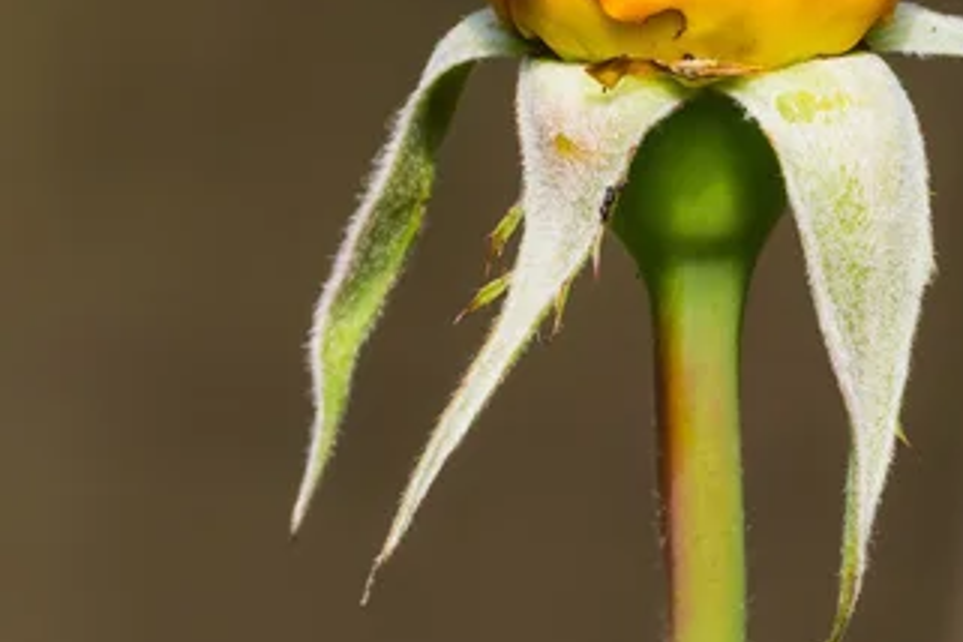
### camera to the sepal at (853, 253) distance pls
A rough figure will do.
9 inches

